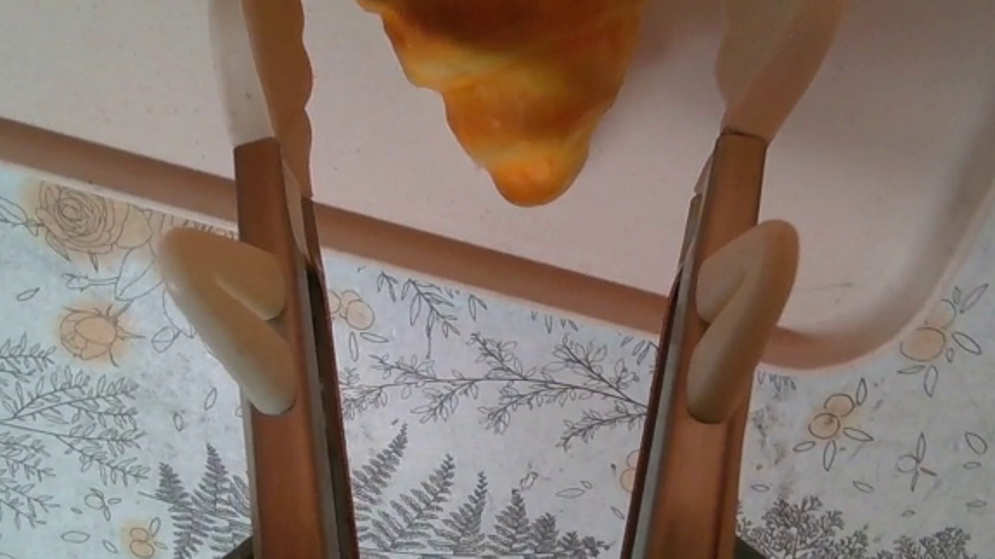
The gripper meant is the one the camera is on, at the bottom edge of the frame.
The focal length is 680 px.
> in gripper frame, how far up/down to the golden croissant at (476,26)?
up 2.6 in
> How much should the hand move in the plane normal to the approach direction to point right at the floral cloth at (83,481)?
left 5.4 in, down 3.1 in
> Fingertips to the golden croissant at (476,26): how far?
approx 3.5 in
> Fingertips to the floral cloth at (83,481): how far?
approx 7.7 in
